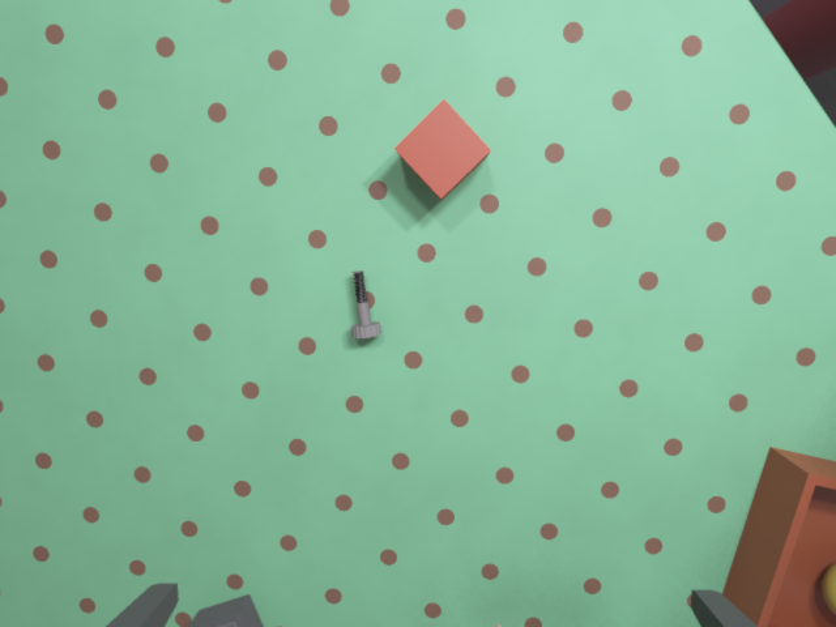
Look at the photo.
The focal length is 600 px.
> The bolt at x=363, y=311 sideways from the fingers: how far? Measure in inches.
About 1.7 in to the left, I think.
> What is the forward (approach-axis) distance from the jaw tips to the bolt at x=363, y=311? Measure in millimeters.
285 mm or so.
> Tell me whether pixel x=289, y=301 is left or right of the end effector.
Left, as far as I can tell.
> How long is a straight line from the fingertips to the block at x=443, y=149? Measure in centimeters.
It's 27.8 cm.
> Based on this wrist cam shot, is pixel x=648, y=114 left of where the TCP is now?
no
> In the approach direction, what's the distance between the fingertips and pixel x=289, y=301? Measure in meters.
About 0.300 m, forward only.
